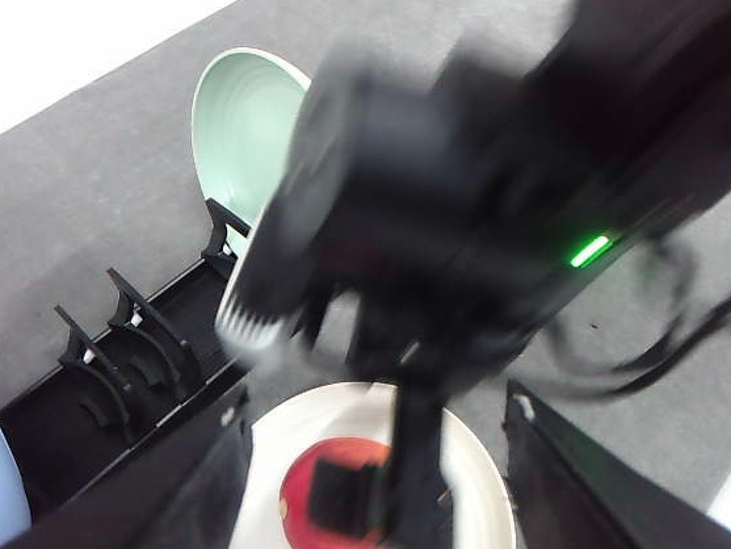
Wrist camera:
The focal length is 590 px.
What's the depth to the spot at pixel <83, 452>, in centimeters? 45.2 centimeters.
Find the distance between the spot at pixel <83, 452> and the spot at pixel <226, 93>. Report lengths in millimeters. 297 millimeters.
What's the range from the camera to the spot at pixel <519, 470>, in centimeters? 11.3 centimeters.
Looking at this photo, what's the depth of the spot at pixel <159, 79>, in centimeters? 74.4 centimeters.
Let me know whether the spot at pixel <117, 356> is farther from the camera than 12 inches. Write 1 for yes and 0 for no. 1
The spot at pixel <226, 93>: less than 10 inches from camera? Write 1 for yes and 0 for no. 0
